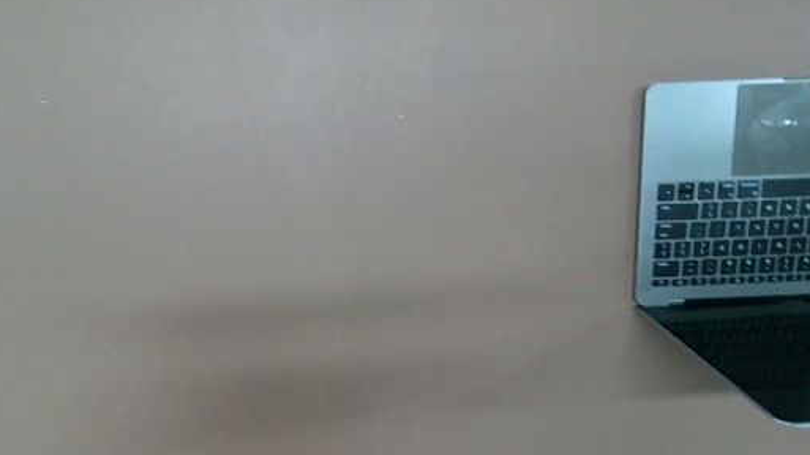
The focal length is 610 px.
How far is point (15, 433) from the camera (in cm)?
61.8
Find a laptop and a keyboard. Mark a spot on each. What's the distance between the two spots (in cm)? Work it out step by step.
Laptop: at (731, 191), depth ≈ 57.6 cm
Keyboard: at (723, 231), depth ≈ 58.3 cm
Difference in the image plane ≈ 3.7 cm
Depth difference = 58.3 - 57.6 = 0.7 cm
Distance = sqrt(difference in the image plane^2 + depth difference^2) = sqrt(3.7^2 + 0.7^2) = 3.8 cm
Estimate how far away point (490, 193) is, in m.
0.580
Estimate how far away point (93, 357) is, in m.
0.605
